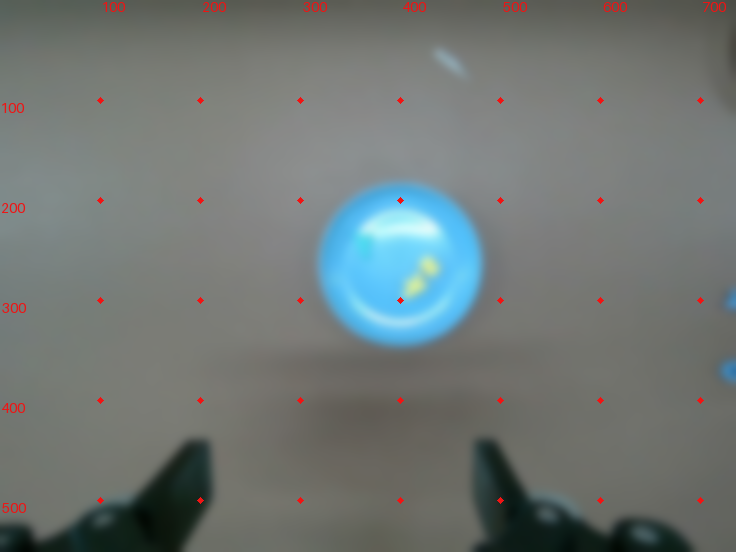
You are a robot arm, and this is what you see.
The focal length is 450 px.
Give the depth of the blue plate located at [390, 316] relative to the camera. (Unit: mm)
563 mm.
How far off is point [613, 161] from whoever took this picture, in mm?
545 mm.
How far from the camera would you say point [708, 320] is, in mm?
551 mm.
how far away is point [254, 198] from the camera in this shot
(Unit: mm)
571 mm.
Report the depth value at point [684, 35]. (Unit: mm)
531 mm.
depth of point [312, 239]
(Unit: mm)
570 mm.
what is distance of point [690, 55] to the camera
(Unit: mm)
533 mm.
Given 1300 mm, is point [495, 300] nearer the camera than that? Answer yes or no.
Yes.
